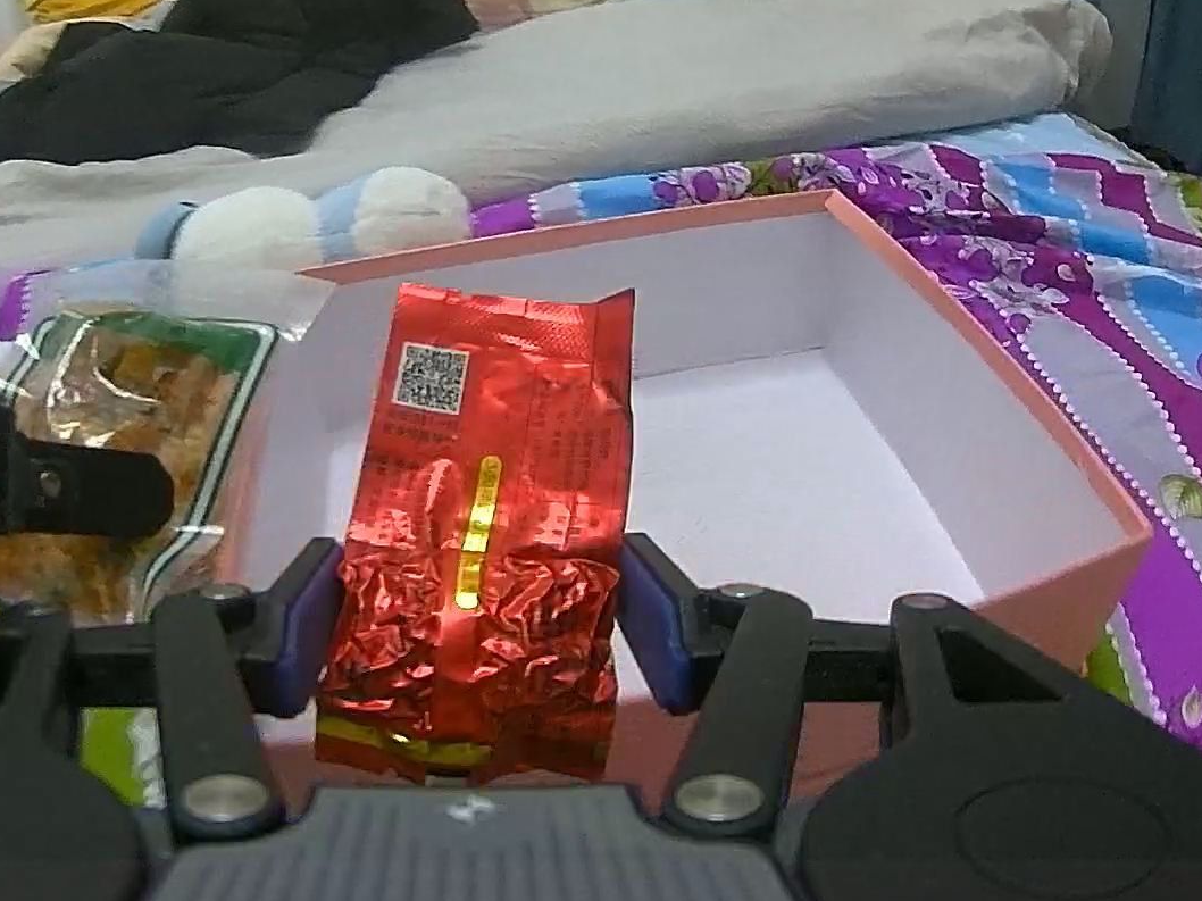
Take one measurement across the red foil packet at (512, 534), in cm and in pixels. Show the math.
Actual size ≈ 4.6 cm
Edge pixels: (350, 524), (620, 541)
Size in the image = √((620 - 350)² + (541 - 524)²) = 271 px
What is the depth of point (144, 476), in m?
0.154
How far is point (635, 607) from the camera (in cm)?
12.3
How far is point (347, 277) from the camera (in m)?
0.480
